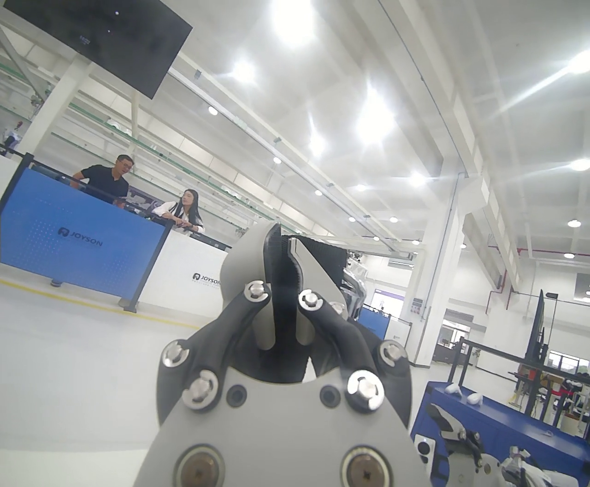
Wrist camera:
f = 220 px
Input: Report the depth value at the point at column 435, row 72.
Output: 3004 mm
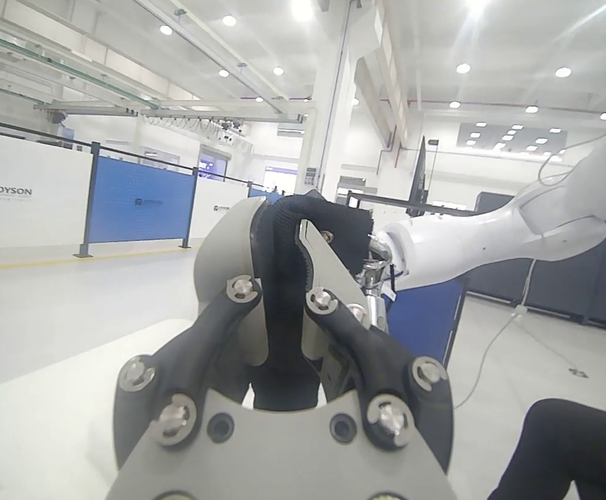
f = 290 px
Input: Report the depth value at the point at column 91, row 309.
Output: 1959 mm
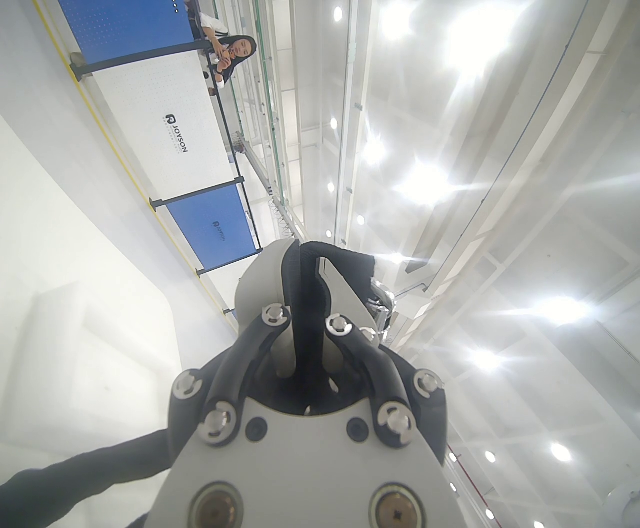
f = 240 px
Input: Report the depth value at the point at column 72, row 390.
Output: 232 mm
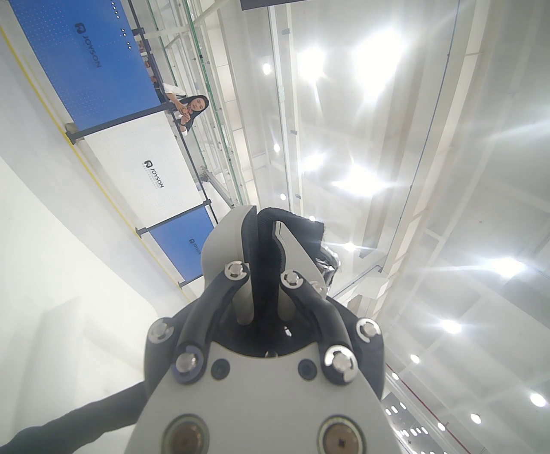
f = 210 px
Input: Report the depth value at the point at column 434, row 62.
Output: 2603 mm
